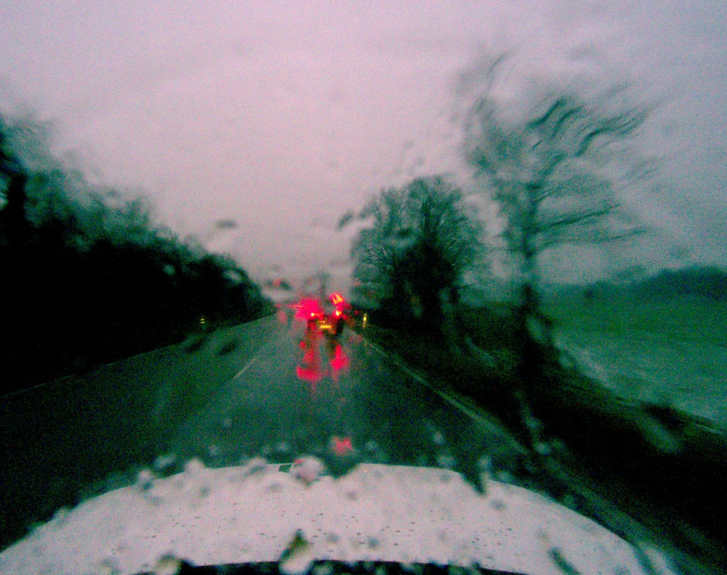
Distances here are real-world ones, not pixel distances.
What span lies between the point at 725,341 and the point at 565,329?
4013 cm

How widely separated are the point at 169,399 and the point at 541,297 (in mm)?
9574

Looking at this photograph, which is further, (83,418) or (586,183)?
(586,183)

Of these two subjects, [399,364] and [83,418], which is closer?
[83,418]

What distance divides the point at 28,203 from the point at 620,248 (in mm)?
18972

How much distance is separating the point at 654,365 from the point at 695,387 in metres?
7.29

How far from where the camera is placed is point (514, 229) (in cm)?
1223

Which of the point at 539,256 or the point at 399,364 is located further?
the point at 539,256

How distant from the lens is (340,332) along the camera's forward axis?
1897cm

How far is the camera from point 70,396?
6.65m

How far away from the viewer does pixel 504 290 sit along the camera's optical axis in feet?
40.6

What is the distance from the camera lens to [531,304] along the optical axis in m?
11.9

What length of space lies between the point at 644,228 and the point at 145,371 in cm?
1218

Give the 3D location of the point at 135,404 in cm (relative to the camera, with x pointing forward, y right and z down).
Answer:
(614, -356, 180)

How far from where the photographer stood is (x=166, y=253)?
2881 centimetres

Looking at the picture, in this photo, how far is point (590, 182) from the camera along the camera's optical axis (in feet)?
37.3

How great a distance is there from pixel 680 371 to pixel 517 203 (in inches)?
805

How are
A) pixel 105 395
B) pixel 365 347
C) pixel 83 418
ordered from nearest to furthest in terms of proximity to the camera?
pixel 83 418, pixel 105 395, pixel 365 347

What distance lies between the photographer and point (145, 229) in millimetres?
24423

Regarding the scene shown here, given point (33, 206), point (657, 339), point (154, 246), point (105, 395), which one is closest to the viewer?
point (105, 395)

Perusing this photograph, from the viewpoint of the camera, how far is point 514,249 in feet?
40.1

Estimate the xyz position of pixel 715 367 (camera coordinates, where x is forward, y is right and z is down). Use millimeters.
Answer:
(27962, 20369, 4689)

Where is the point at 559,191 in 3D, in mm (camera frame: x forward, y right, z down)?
(12502, 5185, -2549)
